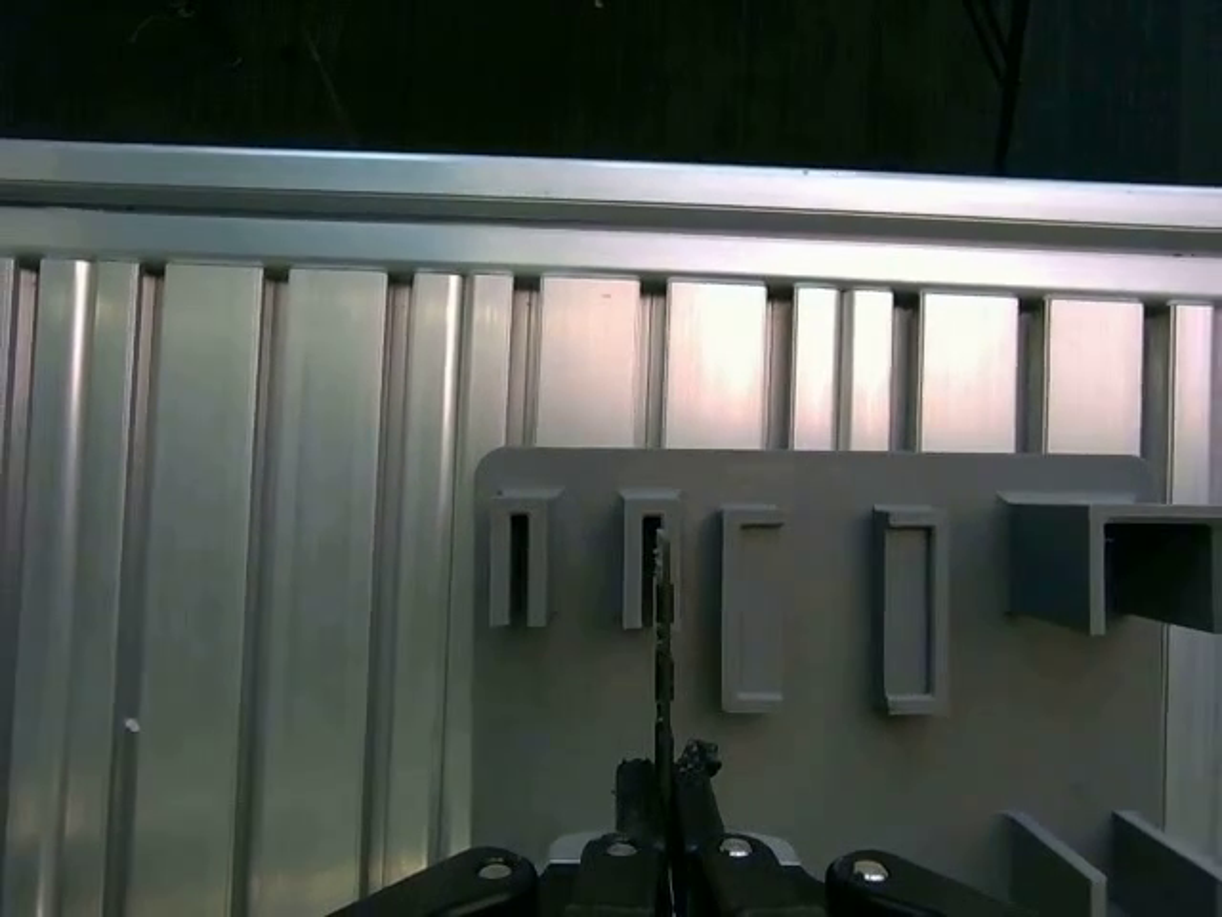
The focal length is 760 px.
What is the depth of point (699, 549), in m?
0.223
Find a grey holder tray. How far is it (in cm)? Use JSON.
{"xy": [898, 677], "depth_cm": 21.5}
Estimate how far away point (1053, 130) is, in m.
1.039
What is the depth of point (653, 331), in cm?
23.4
